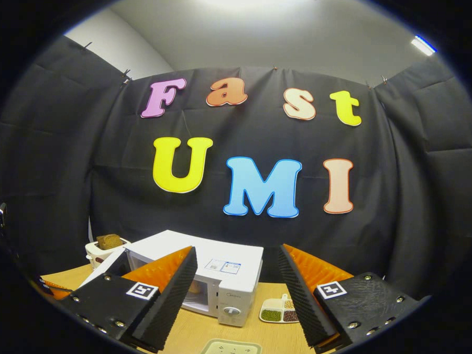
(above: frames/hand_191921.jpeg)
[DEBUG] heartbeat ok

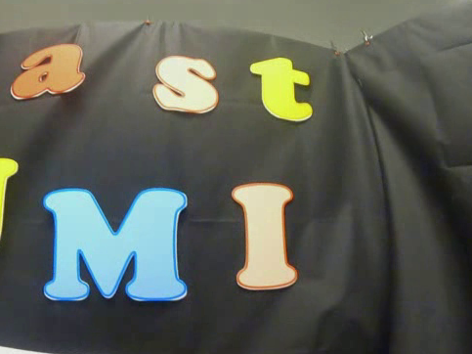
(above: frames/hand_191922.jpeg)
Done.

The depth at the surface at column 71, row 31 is 850 millimetres.
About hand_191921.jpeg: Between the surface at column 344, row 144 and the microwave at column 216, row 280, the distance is 847 millimetres.
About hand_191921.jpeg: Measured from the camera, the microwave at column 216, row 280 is 328 millimetres away.
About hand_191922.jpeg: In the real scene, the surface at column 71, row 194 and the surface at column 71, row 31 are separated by 670 millimetres, point to point.
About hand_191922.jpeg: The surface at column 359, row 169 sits 821 millimetres from the camera.
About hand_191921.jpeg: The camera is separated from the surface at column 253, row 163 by 769 millimetres.
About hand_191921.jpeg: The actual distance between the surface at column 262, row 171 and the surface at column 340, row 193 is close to 402 millimetres.
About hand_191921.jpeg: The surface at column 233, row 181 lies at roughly 773 millimetres from the camera.
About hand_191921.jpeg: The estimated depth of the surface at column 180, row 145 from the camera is 822 millimetres.
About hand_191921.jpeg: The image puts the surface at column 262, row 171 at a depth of 760 millimetres.
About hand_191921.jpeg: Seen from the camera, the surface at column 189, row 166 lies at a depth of 801 millimetres.
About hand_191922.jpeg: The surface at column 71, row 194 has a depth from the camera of 677 millimetres.
